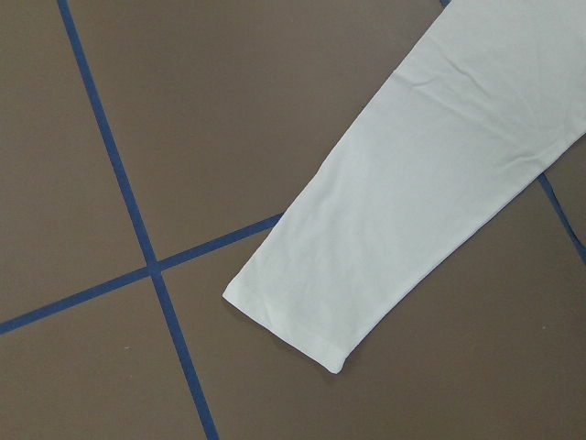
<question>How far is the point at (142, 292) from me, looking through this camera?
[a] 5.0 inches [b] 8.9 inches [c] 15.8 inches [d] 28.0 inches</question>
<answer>c</answer>
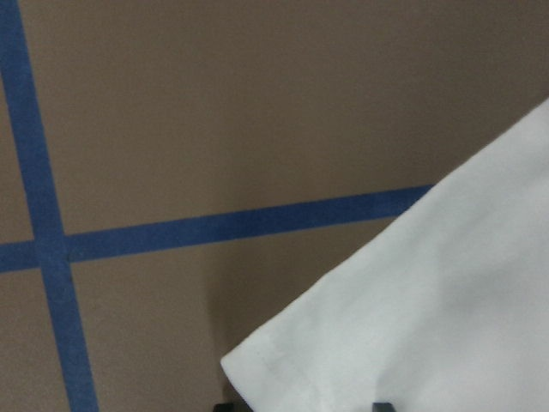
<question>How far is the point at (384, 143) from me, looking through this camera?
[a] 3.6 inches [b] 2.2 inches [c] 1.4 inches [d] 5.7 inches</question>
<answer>d</answer>
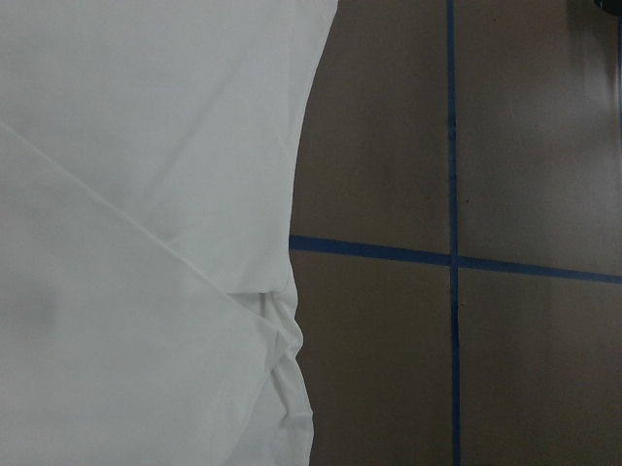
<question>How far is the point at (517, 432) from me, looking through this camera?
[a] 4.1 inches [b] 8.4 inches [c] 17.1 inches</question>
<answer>c</answer>
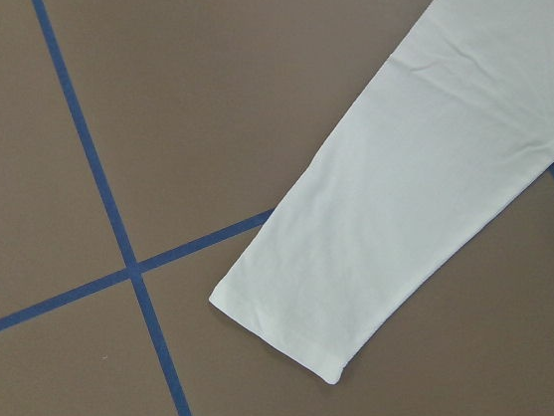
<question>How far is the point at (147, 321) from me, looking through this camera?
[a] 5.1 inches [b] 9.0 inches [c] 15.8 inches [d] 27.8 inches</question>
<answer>c</answer>
